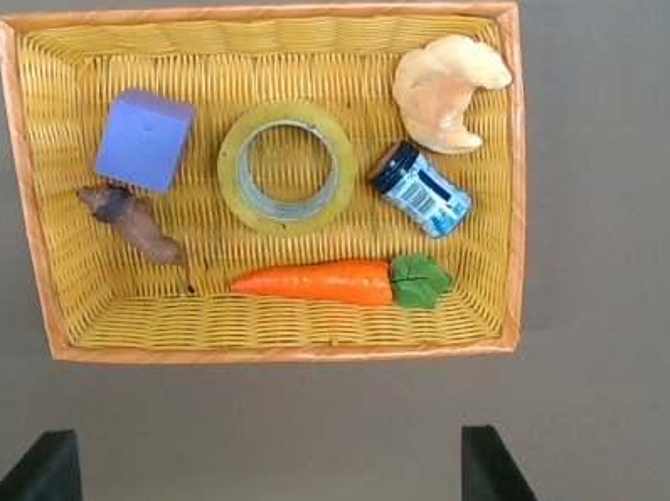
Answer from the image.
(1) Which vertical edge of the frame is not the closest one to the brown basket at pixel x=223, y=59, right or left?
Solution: Right
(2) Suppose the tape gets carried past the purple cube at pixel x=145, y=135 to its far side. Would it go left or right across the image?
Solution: Left
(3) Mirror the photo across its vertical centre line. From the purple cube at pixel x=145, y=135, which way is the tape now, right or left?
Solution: Left
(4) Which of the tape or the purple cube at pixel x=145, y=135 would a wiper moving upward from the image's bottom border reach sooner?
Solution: The tape
